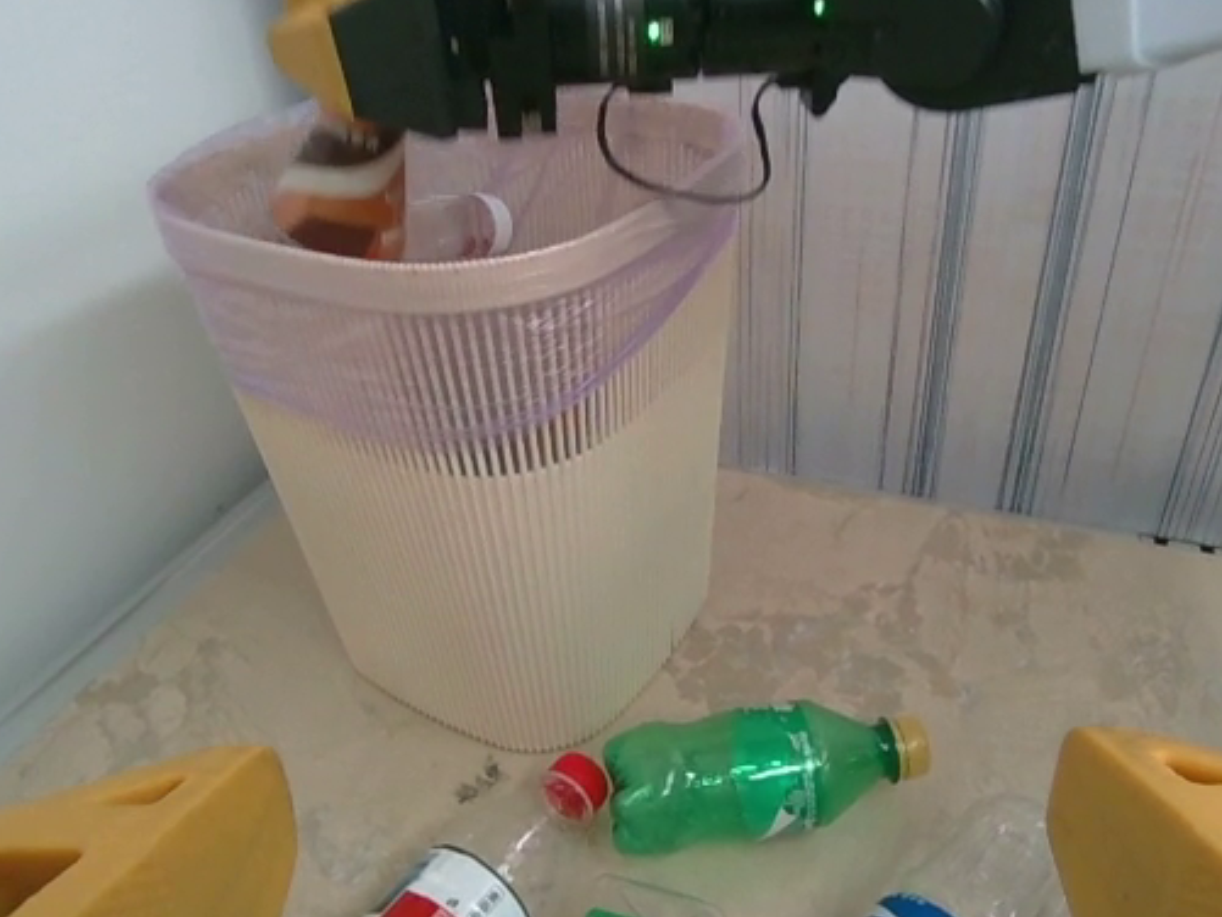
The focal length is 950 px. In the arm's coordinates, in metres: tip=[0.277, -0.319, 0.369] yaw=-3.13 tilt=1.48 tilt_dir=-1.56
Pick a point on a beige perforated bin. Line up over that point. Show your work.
Beige perforated bin: at (493, 508)
Where the gripper would land: below the image
Gap right in the image ≈ -0.085 m
Gap up in the image ≈ 0.282 m
Image right, in the arm's axes = (cos(yaw), sin(yaw)) = (cos(-3.13), sin(-3.13)) = (-1.000, -0.012)
Image up, in the arm's axes = (-sin(yaw), cos(yaw)) = (0.012, -1.000)
Move = gap right × image right + gap up × image up = -0.085 × (-1.000, -0.012) + 0.282 × (0.012, -1.000) = (0.088, -0.281) m
Goal = tip + move = (0.277, -0.319) + (0.088, -0.281) = (0.365, -0.600) m
Distance to move = √(0.088² + (-0.281)²) = 0.294 m
Lined up before the move (within 0.02 m)? 0.294 ≥ 0.02, so no
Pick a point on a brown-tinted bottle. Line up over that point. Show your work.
Brown-tinted bottle: at (342, 191)
Where the gripper would land: below the image
Gap right in the image ≈ -0.126 m
Gap up in the image ≈ 0.300 m
Image right, in the arm's axes = (cos(yaw), sin(yaw)) = (cos(-3.13), sin(-3.13)) = (-1.000, -0.012)
Image up, in the arm's axes = (-sin(yaw), cos(yaw)) = (0.012, -1.000)
Move = gap right × image right + gap up × image up = -0.126 × (-1.000, -0.012) + 0.300 × (0.012, -1.000) = (0.130, -0.298) m
Goal = tip + move = (0.277, -0.319) + (0.130, -0.298) = (0.407, -0.617) m
Distance to move = √(0.130² + (-0.298)²) = 0.325 m
Lined up before the move (within 0.02 m)? 0.325 ≥ 0.02, so no
